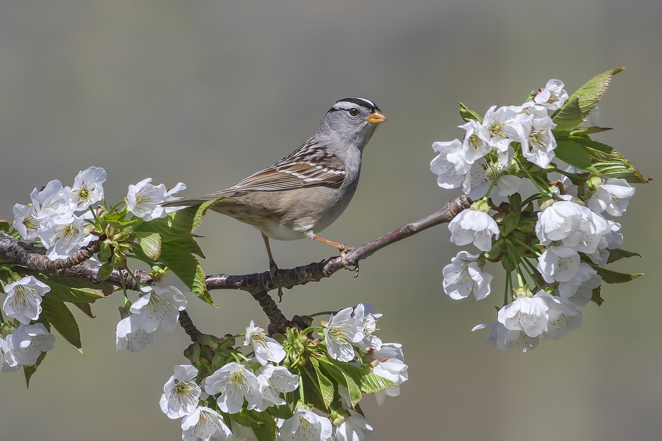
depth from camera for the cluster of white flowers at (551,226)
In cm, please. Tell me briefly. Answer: Somewhere near 46.7cm.
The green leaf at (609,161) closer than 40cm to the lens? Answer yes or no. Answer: No
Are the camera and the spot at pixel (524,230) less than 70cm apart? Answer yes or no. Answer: Yes
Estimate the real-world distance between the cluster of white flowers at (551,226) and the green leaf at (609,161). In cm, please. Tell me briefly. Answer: About 7.1cm apart.
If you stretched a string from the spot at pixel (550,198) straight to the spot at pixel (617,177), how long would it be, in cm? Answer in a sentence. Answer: I'd say 5.2cm.
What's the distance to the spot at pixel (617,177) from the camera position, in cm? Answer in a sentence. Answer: The depth is 49.7cm.
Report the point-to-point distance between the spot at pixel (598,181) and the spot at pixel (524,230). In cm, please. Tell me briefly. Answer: About 5.7cm, straight-line.
